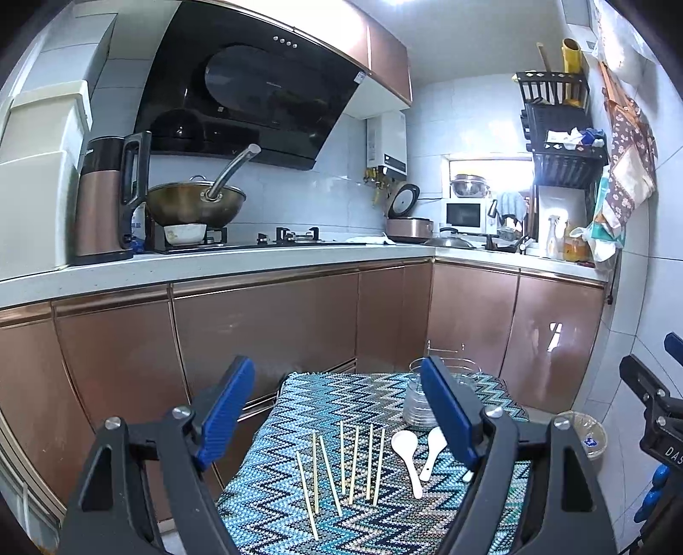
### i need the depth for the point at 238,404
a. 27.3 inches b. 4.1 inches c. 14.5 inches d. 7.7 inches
b

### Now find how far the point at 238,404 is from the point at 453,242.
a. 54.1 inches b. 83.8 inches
a

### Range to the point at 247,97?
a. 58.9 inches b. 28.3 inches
b

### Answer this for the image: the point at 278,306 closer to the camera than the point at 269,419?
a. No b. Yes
a

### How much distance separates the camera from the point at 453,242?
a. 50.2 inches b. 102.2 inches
a

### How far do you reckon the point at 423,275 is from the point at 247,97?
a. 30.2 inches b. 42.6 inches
b

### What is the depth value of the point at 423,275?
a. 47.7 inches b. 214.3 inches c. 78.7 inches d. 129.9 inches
a

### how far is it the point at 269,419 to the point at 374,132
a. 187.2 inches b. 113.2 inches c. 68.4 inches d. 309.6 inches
c

